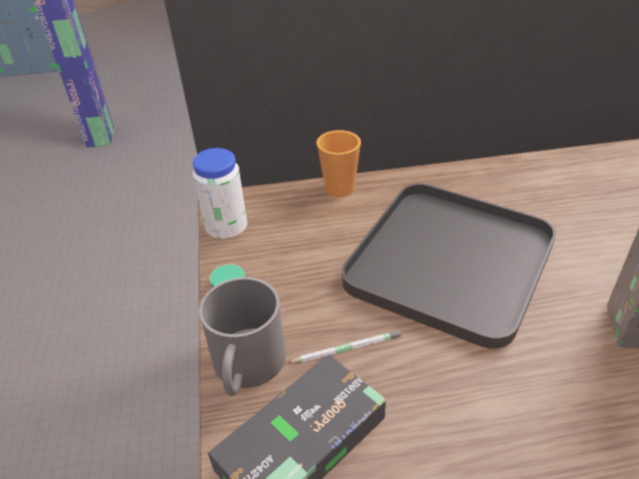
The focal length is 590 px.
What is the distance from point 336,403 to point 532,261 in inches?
14.62

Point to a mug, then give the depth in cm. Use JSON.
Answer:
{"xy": [240, 316], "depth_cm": 73.2}

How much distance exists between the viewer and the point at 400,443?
2.055 feet

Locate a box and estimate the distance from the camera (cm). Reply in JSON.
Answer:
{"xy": [303, 427], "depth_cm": 60.5}

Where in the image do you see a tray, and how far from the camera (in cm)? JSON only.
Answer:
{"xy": [451, 263], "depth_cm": 82.3}

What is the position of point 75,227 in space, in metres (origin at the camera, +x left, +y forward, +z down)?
(0.783, 1.932, -0.040)

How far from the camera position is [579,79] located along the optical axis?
1.173 m

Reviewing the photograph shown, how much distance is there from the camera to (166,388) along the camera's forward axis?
1450 millimetres

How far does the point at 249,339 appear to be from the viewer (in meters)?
0.634

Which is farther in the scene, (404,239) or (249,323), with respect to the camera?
(404,239)

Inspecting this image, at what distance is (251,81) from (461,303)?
22.53 inches

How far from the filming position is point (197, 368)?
1490 millimetres

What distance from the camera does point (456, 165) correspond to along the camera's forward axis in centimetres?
100.8

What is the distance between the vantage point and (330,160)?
2.948 feet

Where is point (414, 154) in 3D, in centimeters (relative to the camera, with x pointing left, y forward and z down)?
(-20.1, 123.2, -18.0)

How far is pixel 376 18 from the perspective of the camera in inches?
40.53

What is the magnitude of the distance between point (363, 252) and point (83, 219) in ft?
4.574

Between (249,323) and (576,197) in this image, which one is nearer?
(249,323)

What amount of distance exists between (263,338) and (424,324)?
8.69 inches
